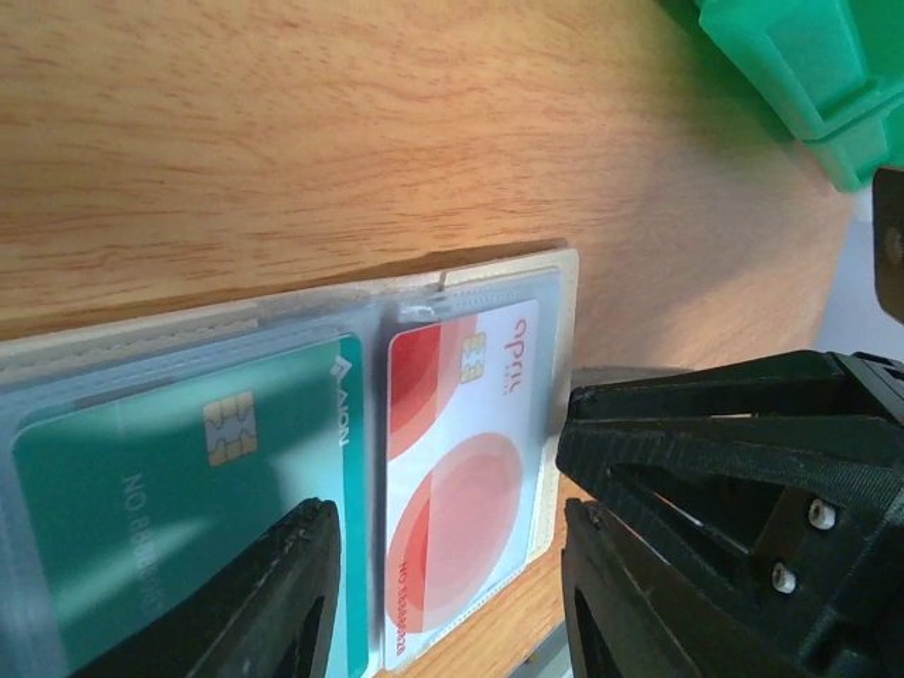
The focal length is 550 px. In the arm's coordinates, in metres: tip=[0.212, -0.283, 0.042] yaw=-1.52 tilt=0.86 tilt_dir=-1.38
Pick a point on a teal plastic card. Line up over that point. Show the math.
Teal plastic card: at (151, 486)
Spot straight below the gripper: (353, 471)
Error right in the picture ≈ -0.036 m
Error up in the picture ≈ 0.015 m (measured in the arm's xy plane; from this camera angle, the point appears below the landing spot)
Picture right, in the arm's axes = (cos(yaw), sin(yaw)) = (cos(-1.52), sin(-1.52)) = (0.051, -0.999)
Picture up, in the arm's axes = (-sin(yaw), cos(yaw)) = (0.999, 0.051)
Move = error right × picture right + error up × picture up = -0.036 × (0.051, -0.999) + 0.015 × (0.999, 0.051) = (0.013, 0.037) m
Target = tip + move = (0.212, -0.283) + (0.013, 0.037) = (0.225, -0.246) m
Distance to move = √(0.013² + 0.037²) = 0.039 m
Already lined up (within 0.02 m)? 0.039 ≥ 0.02, so no
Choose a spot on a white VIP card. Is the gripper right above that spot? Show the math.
White VIP card: at (466, 448)
Spot straight below the gripper: (353, 471)
Error right in the picture ≈ 0.035 m
Error up in the picture ≈ -0.010 m (measured in the arm's xy plane; from this camera angle, the point appears above the landing spot)
Picture right, in the arm's axes = (cos(yaw), sin(yaw)) = (cos(-1.52), sin(-1.52)) = (0.051, -0.999)
Picture up, in the arm's axes = (-sin(yaw), cos(yaw)) = (0.999, 0.051)
Move = error right × picture right + error up × picture up = 0.035 × (0.051, -0.999) + (-0.010) × (0.999, 0.051) = (-0.008, -0.035) m
Target = tip + move = (0.212, -0.283) + (-0.008, -0.035) = (0.204, -0.318) m
Distance to move = √((-0.008)² + (-0.035)²) = 0.036 m
Lined up (within 0.02 m)? 0.036 ≥ 0.02, so no
